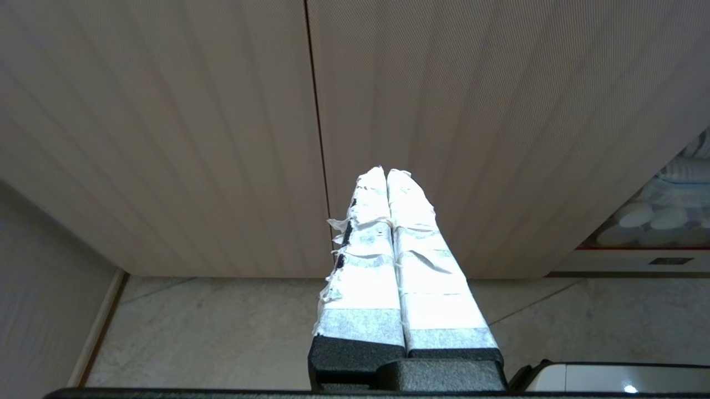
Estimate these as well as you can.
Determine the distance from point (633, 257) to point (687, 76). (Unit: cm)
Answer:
50.8 cm
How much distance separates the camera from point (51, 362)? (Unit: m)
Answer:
0.610 m
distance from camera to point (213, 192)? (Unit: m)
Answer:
0.479 m
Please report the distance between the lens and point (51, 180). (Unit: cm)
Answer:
46.8 cm
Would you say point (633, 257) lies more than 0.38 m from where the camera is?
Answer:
yes
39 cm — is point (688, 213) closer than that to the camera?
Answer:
no
